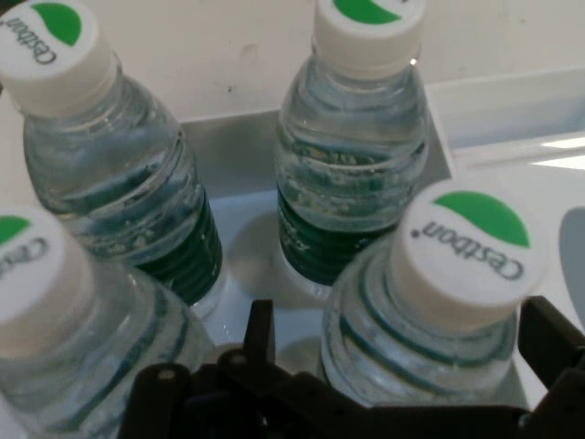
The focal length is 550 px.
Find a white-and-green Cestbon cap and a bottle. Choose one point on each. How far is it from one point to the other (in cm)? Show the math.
White-and-green Cestbon cap: pixel (468, 260), depth ~ 11.9 cm
Bottle: pixel (111, 159), depth ~ 17.9 cm
Difference across the image ~ 10.0 cm
Depth difference = 17.9 - 11.9 = 6.0 cm
Distance = sqrt(difference across the image**2 + depth difference**2) = sqrt(10.0**2 + 6.0**2) = 11.7 cm
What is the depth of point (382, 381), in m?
0.159
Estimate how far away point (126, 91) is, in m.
0.176
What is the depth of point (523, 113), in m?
0.313
